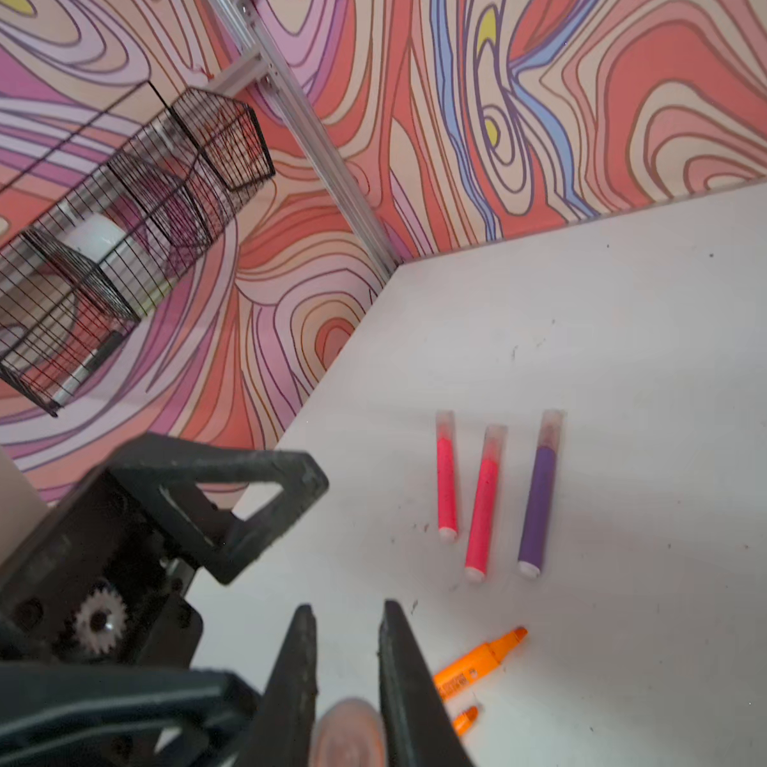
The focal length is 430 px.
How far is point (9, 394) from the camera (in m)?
0.494
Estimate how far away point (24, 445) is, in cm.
50.5
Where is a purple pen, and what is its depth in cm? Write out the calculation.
Position in the image: (539, 505)
Opposite edges: (528, 576), (551, 412)
Size in pixels = √((551 − 528)² + (576 − 412)²) = 166 px
Actual size ≈ 13.4 cm
Depth = focal length × actual size ÷ size in pixels = 430 × 13.4 ÷ 166 = 34.7 cm
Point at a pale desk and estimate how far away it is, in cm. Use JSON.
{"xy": [716, 397], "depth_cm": 30.7}
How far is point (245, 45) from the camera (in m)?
0.632
